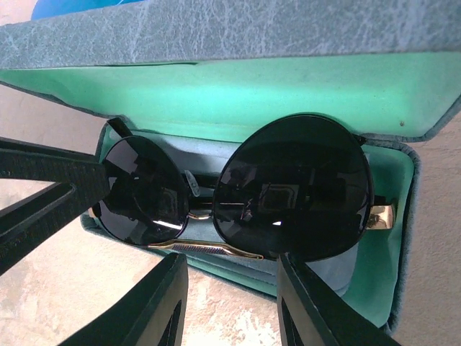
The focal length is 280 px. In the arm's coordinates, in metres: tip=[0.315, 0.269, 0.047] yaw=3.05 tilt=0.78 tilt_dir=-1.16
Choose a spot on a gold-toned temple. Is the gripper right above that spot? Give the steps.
Gold-toned temple: at (205, 249)
Going straight down, the gripper lands at: (255, 263)
Offset right in the image ≈ -0.022 m
Offset up in the image ≈ 0.005 m
Image right, in the arm's axes = (cos(yaw), sin(yaw)) = (cos(3.05), sin(3.05)) = (-0.996, 0.091)
Image up, in the arm's axes = (-sin(yaw), cos(yaw)) = (-0.091, -0.996)
Move = offset right · image right + offset up · image up = -0.022 · (-0.996, 0.091) + 0.005 · (-0.091, -0.996) = (0.021, -0.007) m
New position = tip + move = (0.315, 0.269) + (0.021, -0.007) = (0.336, 0.262) m
Distance to move = √(0.021² + (-0.007)²) = 0.022 m
Lined up (within 0.02 m)? 0.022 ≥ 0.02, so no
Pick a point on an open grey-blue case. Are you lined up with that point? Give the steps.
Open grey-blue case: at (405, 216)
Going straight down, the gripper lands at: (255, 263)
Offset right in the image ≈ 0.054 m
Offset up in the image ≈ 0.018 m
Image right, in the arm's axes = (cos(yaw), sin(yaw)) = (cos(3.05), sin(3.05)) = (-0.996, 0.091)
Image up, in the arm's axes = (-sin(yaw), cos(yaw)) = (-0.091, -0.996)
Move = offset right · image right + offset up · image up = 0.054 · (-0.996, 0.091) + 0.018 · (-0.091, -0.996) = (-0.055, -0.013) m
New position = tip + move = (0.315, 0.269) + (-0.055, -0.013) = (0.260, 0.256) m
Distance to move = √((-0.055)² + (-0.013)²) = 0.057 m
Lined up (within 0.02 m)? 0.057 ≥ 0.02, so no
